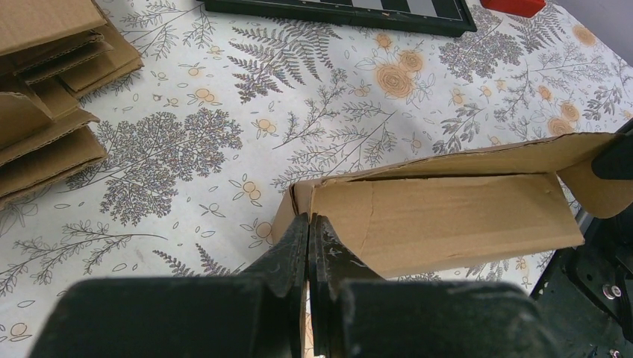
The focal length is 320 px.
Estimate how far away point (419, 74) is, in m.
0.357
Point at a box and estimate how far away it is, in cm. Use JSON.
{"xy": [469, 208], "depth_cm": 18.1}
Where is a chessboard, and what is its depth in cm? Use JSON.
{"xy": [431, 16], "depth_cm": 37.0}
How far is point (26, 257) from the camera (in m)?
0.202
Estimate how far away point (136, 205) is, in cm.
23.0
